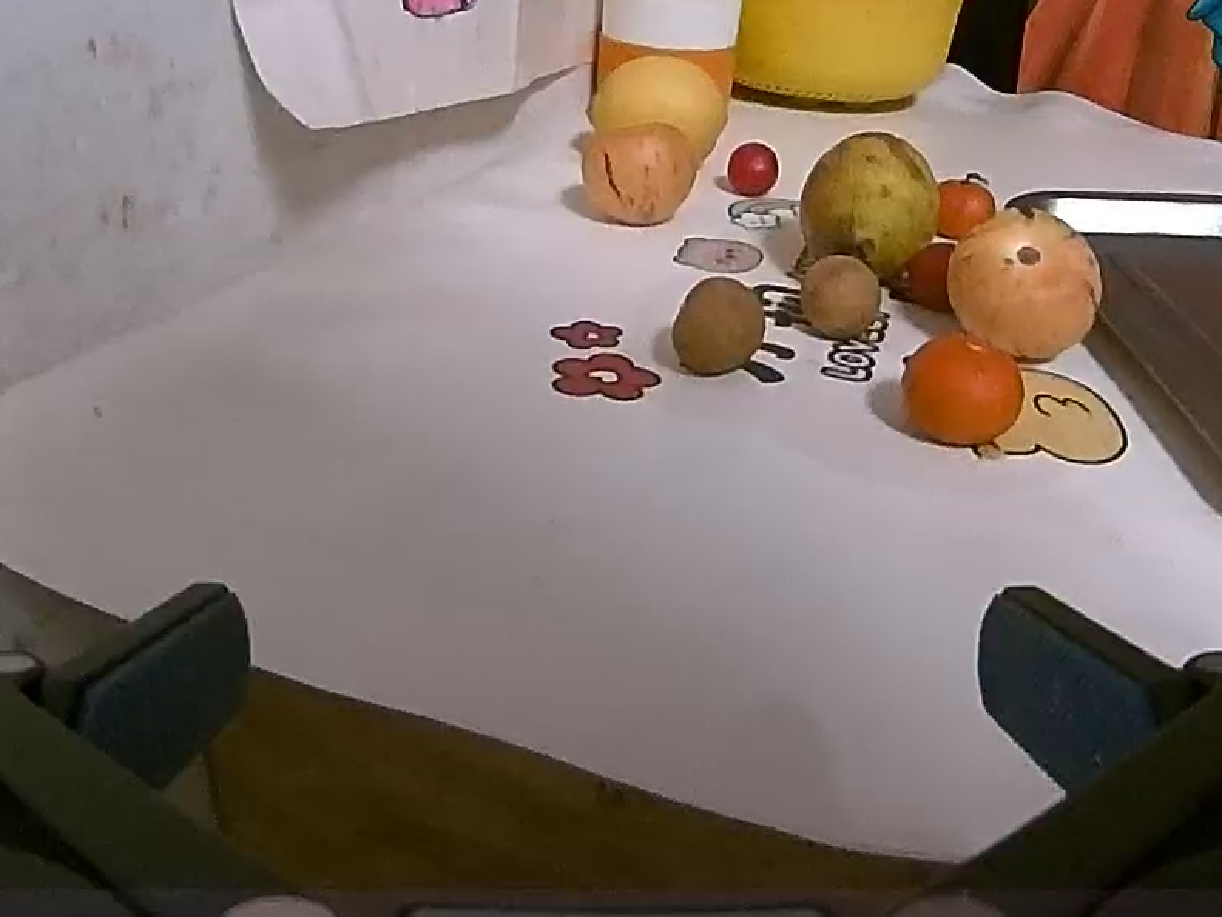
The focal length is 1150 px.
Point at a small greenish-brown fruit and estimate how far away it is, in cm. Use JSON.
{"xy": [719, 329], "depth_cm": 33.1}
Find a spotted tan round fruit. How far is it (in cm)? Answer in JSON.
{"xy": [1019, 281], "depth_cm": 34.7}
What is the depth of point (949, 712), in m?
0.204
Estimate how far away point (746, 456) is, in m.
0.294
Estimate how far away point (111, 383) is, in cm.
29.3
